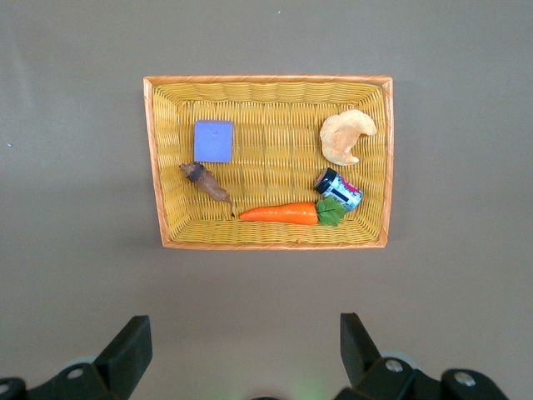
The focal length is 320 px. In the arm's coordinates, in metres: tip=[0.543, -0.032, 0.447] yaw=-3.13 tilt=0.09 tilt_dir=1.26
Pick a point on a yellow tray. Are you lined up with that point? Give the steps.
Yellow tray: at (166, 238)
Going straight down, the gripper lands at: (267, 185)
Offset right in the picture ≈ -0.170 m
Offset up in the picture ≈ -0.080 m
Picture right, in the arm's axes = (cos(yaw), sin(yaw)) = (cos(-3.13), sin(-3.13)) = (-1.000, -0.012)
Picture up, in the arm's axes = (-sin(yaw), cos(yaw)) = (0.012, -1.000)
Move = offset right * picture right + offset up * picture up = -0.170 * (-1.000, -0.012) + (-0.080) * (0.012, -1.000) = (0.169, 0.082) m
Target = tip + move = (0.543, -0.032) + (0.169, 0.082) = (0.712, 0.050) m
Length of the move = sqrt(0.169^2 + 0.082^2) = 0.188 m
Lined up (within 0.02 m)? 0.188 >= 0.02, so no
